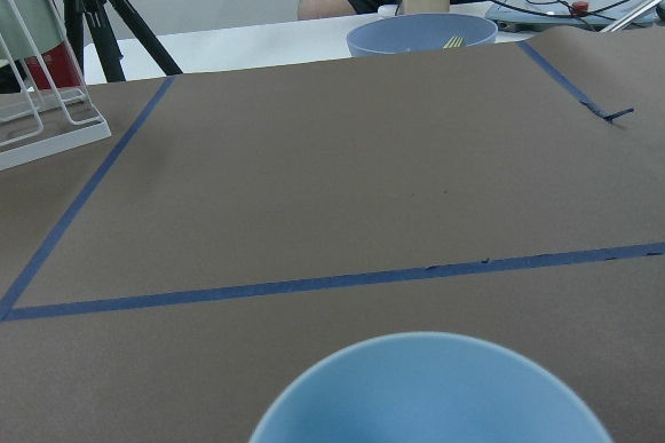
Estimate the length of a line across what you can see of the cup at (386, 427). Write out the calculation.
Real size: about 8.3 cm
Edges: (256, 427), (603, 427)
Apparent size = 603 - 256 = 347 px
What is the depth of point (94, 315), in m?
0.283
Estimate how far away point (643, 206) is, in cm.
32.2
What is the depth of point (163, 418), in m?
0.226
